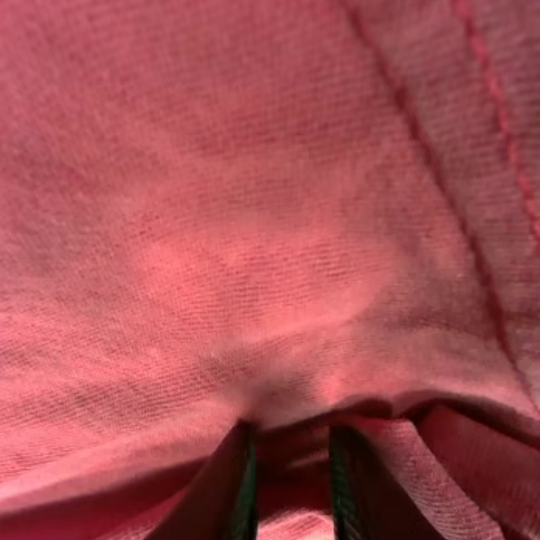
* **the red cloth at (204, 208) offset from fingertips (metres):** left 0.012, up 0.052 and back 0.013
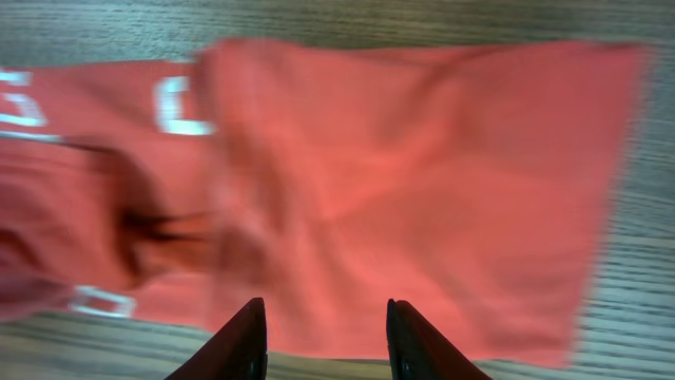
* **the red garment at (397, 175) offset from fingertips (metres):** right 0.033, up 0.002 and forward 0.096
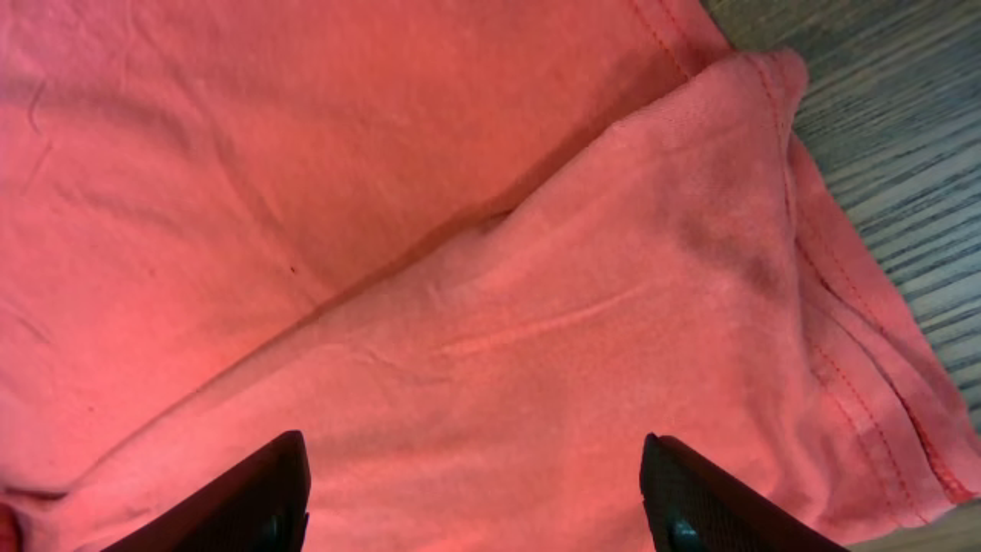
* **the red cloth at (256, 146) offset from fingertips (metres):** left 0.088, up 0.037 and forward 0.119
